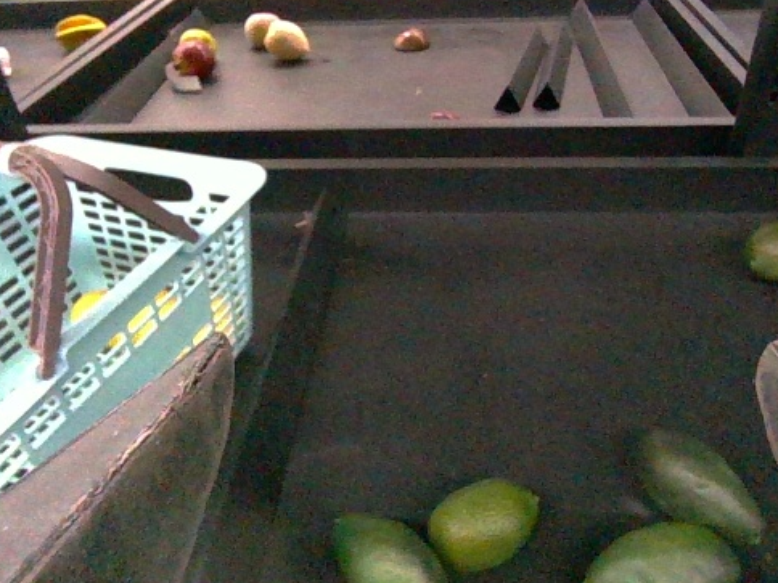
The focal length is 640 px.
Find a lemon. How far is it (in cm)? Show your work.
Location: (486, 519)
Opposite edges: (445, 560), (519, 487)
Size in pixels = √((519 - 445)² + (560 - 487)²) = 104 px
Actual size ≈ 7.3 cm
Depth = focal length × actual size / size in pixels = 640 × 7.3 / 104 = 44.9 cm
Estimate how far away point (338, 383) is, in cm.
61.6
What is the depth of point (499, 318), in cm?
68.6
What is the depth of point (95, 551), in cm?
6.6
